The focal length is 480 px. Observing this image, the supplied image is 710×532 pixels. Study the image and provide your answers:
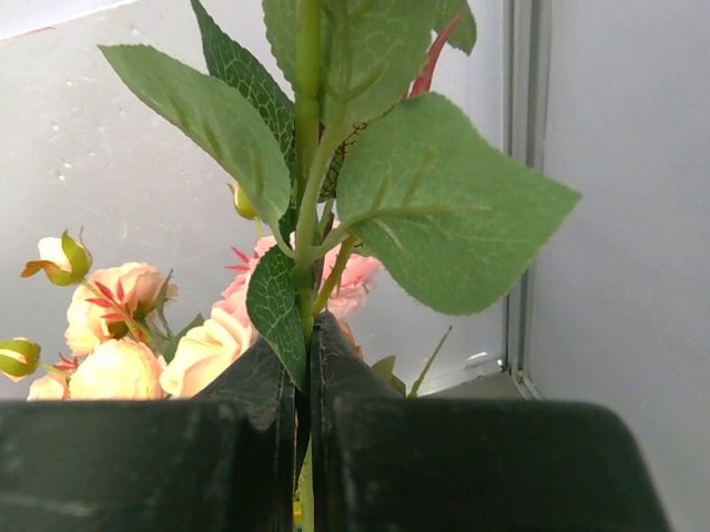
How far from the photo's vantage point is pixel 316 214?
0.341ft

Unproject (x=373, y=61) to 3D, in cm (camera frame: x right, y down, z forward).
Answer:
(0.3, -3.9, 9.1)

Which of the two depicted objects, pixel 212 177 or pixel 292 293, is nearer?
pixel 292 293

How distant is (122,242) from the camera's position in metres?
0.50

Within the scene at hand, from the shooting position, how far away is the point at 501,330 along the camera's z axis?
2.411ft

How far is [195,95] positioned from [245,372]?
54 mm

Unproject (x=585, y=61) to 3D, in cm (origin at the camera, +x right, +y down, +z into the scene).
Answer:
(19.5, -17.5, 42.4)

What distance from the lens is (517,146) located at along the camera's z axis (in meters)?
0.53

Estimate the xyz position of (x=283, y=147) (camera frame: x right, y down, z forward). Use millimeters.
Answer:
(-15, -25, 100)

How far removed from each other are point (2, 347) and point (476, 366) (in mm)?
623

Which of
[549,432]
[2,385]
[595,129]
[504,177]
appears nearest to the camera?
[549,432]

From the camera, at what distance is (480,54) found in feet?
1.57

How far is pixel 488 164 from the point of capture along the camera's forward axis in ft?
0.29

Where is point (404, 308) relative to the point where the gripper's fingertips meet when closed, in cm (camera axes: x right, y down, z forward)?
(8.2, 4.2, 52.3)

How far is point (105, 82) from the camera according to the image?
0.41 m

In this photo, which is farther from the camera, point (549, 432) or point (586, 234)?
point (586, 234)

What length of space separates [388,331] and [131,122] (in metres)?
0.43

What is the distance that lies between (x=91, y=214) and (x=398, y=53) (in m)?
0.47

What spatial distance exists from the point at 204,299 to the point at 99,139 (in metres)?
0.21

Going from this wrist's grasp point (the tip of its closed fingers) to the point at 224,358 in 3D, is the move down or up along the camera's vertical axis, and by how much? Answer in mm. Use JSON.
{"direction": "down", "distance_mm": 24}

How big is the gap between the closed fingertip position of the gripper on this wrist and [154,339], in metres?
0.19

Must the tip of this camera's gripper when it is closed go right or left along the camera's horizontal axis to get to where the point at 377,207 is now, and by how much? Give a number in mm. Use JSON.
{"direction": "right", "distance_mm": 20}

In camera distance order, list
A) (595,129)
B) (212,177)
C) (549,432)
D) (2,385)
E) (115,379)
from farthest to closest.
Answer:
(2,385) → (212,177) → (595,129) → (115,379) → (549,432)

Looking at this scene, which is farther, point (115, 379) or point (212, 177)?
point (212, 177)

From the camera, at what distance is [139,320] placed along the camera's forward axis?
0.30 m

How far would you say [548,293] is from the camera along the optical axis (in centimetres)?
61.4

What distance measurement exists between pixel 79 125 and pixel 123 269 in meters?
0.21
